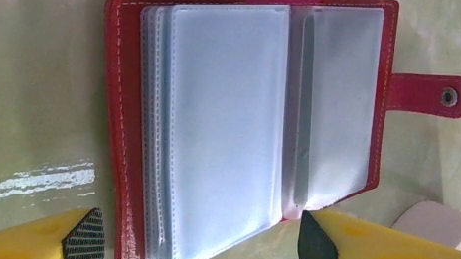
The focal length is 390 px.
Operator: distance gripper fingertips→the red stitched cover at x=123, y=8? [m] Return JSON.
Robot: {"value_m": 0.061}
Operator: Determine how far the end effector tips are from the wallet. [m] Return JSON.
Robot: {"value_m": 0.059}
